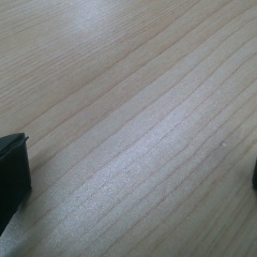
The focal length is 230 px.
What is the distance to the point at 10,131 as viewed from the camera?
10.5cm

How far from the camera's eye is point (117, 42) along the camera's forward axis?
0.132 metres

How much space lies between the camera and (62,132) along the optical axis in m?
0.106

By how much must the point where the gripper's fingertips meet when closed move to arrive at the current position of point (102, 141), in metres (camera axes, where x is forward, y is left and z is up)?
(-0.010, 0.015, 0.001)

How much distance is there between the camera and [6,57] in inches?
4.89

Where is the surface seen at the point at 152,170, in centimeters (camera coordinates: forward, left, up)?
(10.0, -1.0, -1.8)

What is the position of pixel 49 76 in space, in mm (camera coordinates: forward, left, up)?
(119, 41, 27)

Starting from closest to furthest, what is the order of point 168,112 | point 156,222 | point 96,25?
point 156,222 → point 168,112 → point 96,25

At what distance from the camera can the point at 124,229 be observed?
0.291 ft

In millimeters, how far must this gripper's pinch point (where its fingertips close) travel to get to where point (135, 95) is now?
24

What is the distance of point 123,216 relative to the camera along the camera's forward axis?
0.091 m

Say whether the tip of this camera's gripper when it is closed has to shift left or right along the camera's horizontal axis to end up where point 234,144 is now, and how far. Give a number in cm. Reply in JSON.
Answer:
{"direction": "right", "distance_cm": 4.4}

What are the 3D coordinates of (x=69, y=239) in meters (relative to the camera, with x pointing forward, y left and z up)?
(0.086, 0.022, -0.042)

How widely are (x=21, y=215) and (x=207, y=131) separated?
87mm

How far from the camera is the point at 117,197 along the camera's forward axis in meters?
0.094

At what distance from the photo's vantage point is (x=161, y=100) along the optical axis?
11.5 cm

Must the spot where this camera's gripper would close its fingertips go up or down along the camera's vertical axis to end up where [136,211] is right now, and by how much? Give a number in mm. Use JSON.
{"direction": "down", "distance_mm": 25}

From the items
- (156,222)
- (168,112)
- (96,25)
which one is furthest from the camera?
(96,25)

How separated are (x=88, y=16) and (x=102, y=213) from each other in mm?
114

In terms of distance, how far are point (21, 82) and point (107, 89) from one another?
4.5cm

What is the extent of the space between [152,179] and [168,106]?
0.037 m

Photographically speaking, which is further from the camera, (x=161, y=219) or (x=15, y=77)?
(x=15, y=77)

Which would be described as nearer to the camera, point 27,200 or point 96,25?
point 27,200

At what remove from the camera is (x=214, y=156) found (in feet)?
0.339
